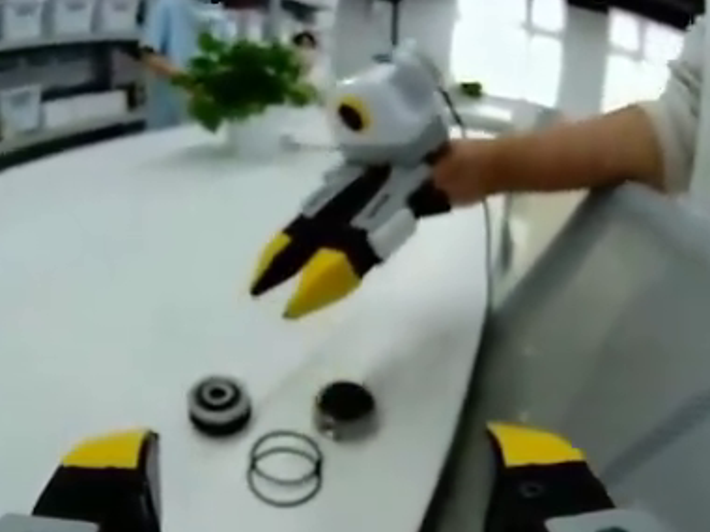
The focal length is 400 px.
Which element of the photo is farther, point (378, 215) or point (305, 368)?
point (305, 368)

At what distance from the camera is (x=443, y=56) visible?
4.21 m

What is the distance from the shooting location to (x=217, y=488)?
196mm

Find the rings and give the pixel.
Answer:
(284, 463)

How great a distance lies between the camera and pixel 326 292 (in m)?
0.24

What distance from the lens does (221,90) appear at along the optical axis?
0.80m

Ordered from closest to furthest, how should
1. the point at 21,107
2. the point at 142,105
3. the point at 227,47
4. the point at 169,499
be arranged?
the point at 169,499 < the point at 227,47 < the point at 21,107 < the point at 142,105

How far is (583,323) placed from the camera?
0.26 metres

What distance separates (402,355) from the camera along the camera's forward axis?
0.33 m

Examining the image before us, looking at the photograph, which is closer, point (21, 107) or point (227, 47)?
point (227, 47)

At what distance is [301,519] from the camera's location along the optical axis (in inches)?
7.39

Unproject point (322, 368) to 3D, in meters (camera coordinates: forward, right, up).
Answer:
(0.304, -0.025, -0.081)

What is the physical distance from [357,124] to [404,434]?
0.21 meters

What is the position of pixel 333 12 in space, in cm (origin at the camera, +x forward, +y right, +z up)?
(384.5, -17.6, 288.0)

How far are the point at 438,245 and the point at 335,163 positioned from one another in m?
0.47

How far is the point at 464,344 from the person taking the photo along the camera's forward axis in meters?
0.35

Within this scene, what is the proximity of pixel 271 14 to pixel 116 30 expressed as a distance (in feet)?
5.78

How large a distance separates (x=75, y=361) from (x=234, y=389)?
14.8 cm
